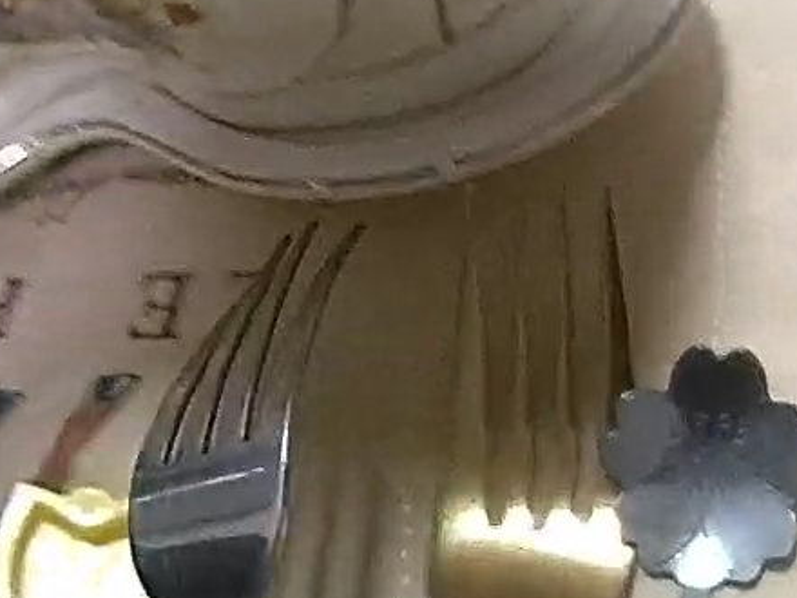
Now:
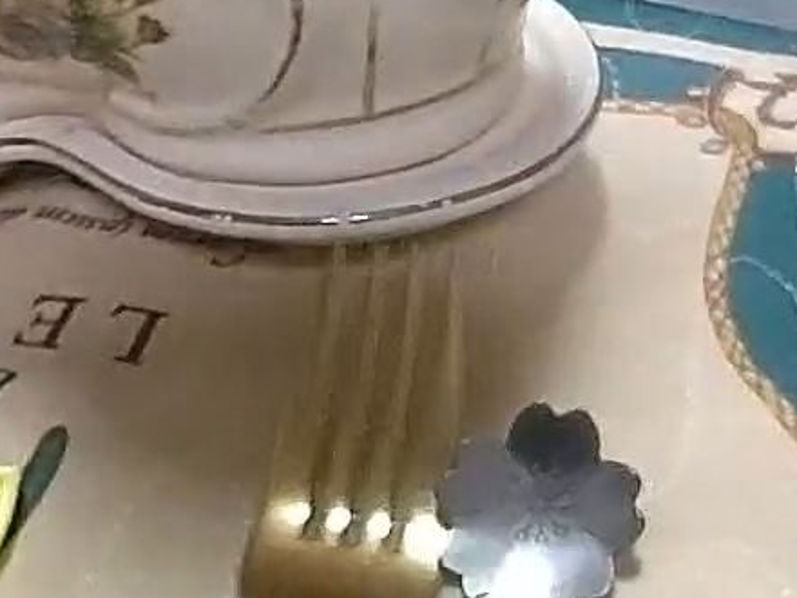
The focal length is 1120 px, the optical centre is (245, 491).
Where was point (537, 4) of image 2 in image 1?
out of view
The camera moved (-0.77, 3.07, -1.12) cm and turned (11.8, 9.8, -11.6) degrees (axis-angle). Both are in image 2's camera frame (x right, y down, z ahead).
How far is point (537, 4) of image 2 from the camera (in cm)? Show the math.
Same point in image 1: out of view, so can't triangulate
Depth ≈ 19.4 cm
